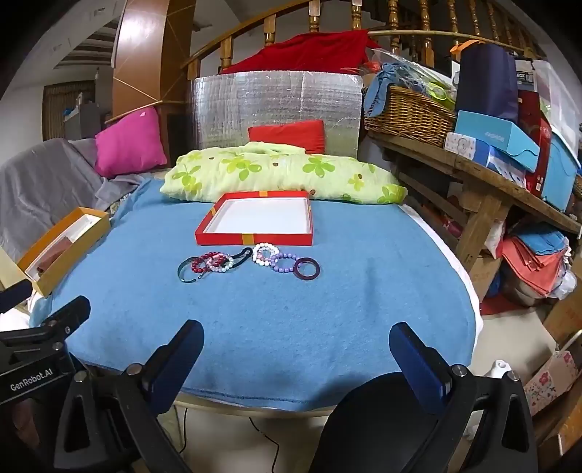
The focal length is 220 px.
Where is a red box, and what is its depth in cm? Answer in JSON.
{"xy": [203, 238], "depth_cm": 47.4}
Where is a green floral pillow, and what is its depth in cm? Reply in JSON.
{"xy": [200, 176], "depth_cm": 65.9}
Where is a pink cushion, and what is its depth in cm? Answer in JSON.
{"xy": [130, 146], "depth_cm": 74.0}
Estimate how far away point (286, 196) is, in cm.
68.8
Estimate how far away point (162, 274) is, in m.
0.397
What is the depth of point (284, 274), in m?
0.407
